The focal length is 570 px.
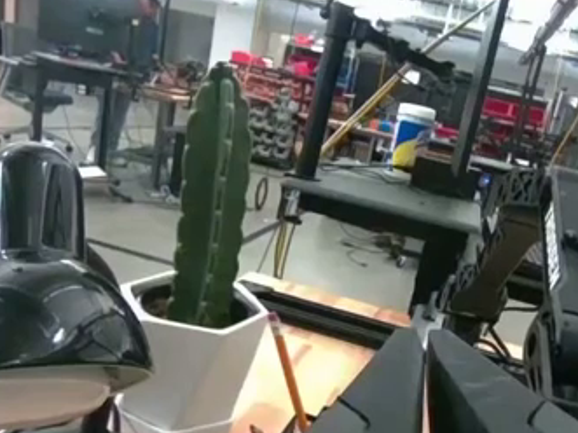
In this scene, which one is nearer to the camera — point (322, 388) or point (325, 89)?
point (322, 388)

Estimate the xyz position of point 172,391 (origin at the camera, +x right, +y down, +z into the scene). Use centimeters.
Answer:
(-11.8, 18.1, 59.1)

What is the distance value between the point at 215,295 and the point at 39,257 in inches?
11.56

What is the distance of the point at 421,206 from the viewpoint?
4.590 ft

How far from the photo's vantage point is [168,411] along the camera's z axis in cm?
59.9

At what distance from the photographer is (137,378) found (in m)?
0.334

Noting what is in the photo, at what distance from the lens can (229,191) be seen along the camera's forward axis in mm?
548

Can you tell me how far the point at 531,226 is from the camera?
653 millimetres

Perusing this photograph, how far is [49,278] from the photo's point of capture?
0.308 meters

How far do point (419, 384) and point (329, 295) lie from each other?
1053 millimetres

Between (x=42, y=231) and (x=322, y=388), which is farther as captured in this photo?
(x=322, y=388)

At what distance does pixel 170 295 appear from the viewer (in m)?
0.649

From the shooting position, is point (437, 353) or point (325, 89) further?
point (325, 89)

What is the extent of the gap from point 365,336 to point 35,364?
747 mm

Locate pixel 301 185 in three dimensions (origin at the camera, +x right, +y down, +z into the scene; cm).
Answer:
(3.6, -7.6, 145.7)

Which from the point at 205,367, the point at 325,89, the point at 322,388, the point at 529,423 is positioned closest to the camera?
the point at 529,423

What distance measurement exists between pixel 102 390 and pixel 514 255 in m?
0.548

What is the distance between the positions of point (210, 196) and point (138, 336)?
0.704 feet

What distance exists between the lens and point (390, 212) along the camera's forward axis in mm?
1348

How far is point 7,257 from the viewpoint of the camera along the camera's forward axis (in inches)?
12.11

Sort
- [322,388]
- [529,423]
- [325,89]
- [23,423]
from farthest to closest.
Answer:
1. [325,89]
2. [322,388]
3. [23,423]
4. [529,423]

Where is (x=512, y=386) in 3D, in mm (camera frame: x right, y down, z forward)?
(31, 24, 74)

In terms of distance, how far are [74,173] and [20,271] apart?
2.79 inches
